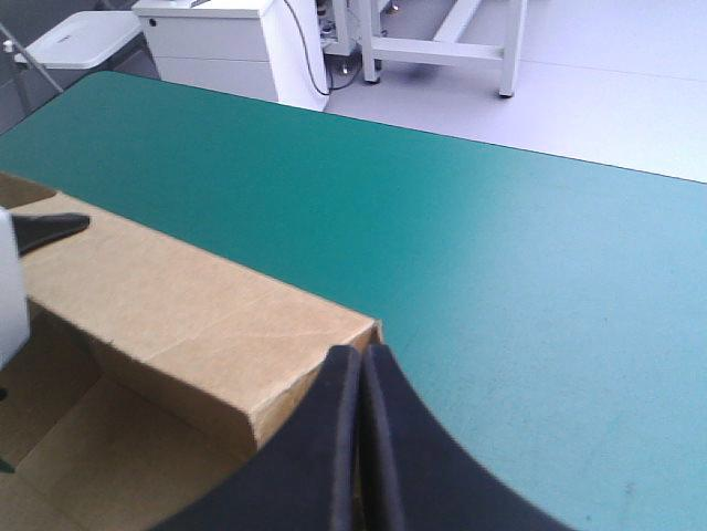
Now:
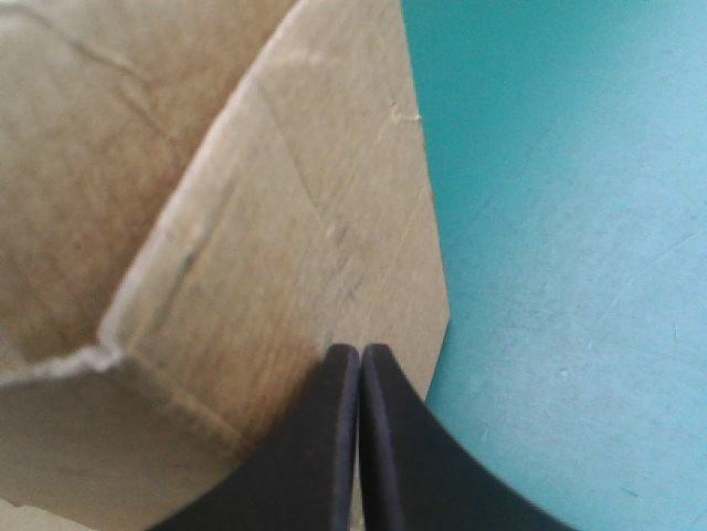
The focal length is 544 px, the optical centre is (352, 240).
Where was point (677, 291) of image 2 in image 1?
[494, 413]
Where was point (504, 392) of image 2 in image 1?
hidden
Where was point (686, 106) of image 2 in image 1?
[485, 311]
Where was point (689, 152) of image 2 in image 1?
[490, 336]
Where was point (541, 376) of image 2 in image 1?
hidden
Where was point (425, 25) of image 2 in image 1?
[337, 265]
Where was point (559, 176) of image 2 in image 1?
[426, 353]
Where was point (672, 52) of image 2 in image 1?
[474, 282]
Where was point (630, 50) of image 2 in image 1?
[453, 281]
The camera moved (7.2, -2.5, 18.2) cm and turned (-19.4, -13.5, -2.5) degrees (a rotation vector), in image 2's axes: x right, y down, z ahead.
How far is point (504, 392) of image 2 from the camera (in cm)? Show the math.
Same point in image 1: hidden, so can't triangulate
Depth ≈ 23.7 cm
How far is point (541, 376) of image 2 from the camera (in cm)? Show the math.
Same point in image 1: hidden, so can't triangulate
Depth ≈ 23.6 cm
